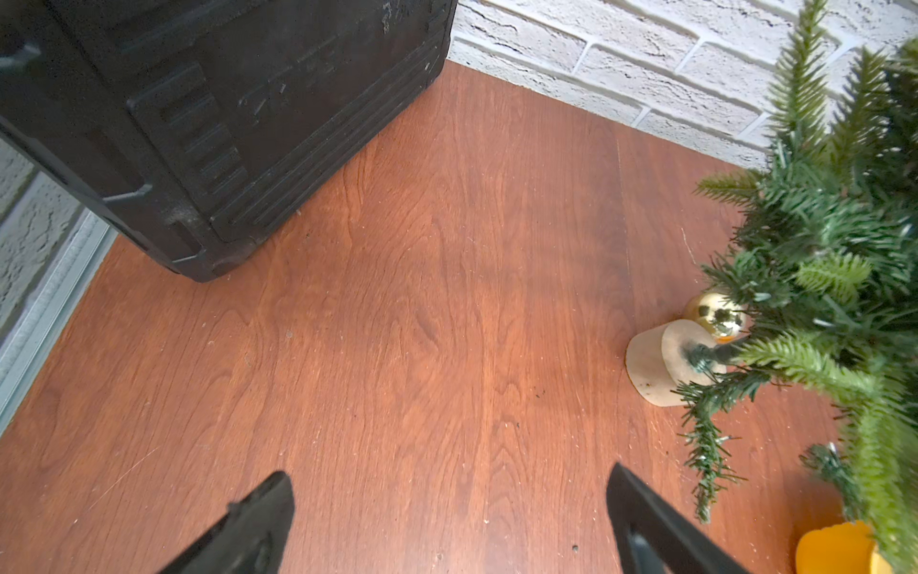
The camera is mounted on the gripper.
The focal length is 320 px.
<question>For alignment with the gold bauble at pixel [699, 312], would you move the gripper left or right?</question>
<answer>right</answer>
<question>Camera distance of the gold bauble at pixel [699, 312]? Report lengths in cm.</question>
<answer>36.1</answer>
